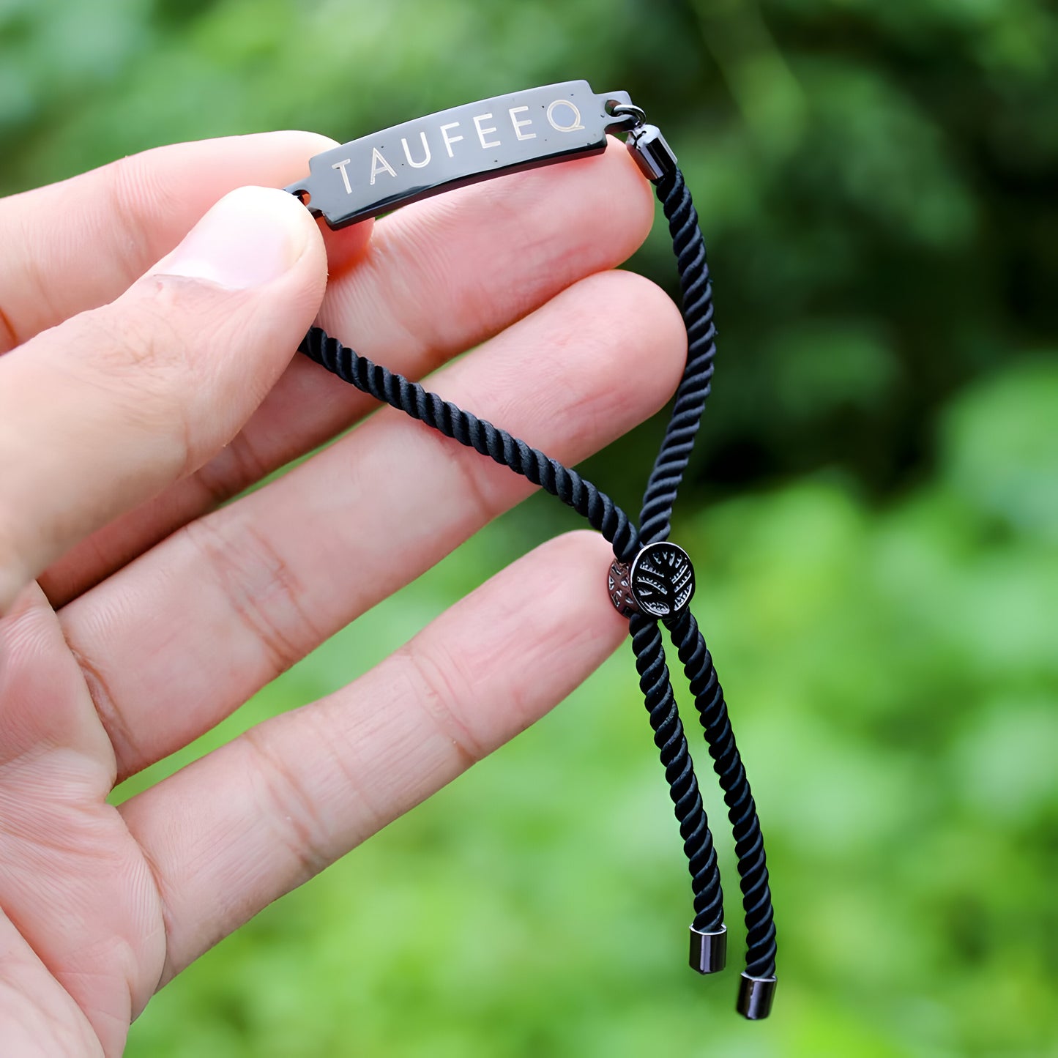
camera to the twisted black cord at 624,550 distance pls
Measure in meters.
0.202 meters
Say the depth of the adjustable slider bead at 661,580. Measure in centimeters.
20.0 centimeters
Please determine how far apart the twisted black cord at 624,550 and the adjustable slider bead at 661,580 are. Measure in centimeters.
0.6 centimeters
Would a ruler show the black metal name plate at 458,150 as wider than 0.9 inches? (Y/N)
N
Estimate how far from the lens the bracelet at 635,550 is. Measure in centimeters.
20.2 centimeters
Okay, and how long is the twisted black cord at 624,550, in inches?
4.2 inches
